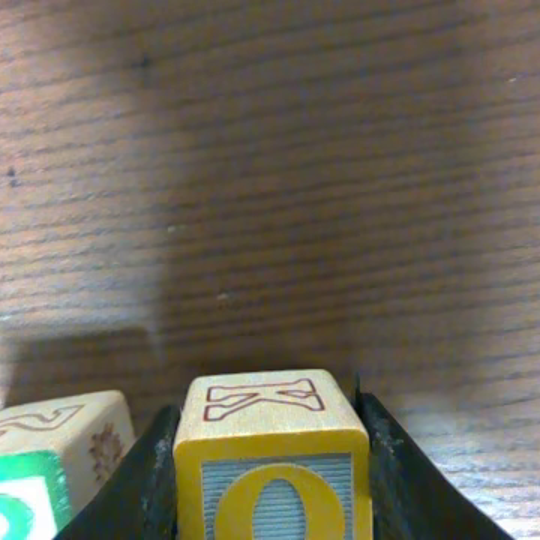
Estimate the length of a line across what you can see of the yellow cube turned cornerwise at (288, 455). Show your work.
Physical span ≈ 3.0 cm
Endpoints: (174, 455), (368, 455)
Apparent span = 368 - 174 = 194 px
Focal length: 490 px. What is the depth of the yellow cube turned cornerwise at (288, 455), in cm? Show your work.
Distance from the camera = focal length · physical span / apparent span = 490 · 3.0 / 194 = 7.6 cm
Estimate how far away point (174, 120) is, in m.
0.103
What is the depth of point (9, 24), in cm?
10.4
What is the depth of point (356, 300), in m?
0.103
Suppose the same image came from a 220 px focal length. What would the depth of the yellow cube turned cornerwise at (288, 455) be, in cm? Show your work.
Distance from the camera = focal length · physical span / apparent span = 220 · 3.0 / 194 = 3.4 cm
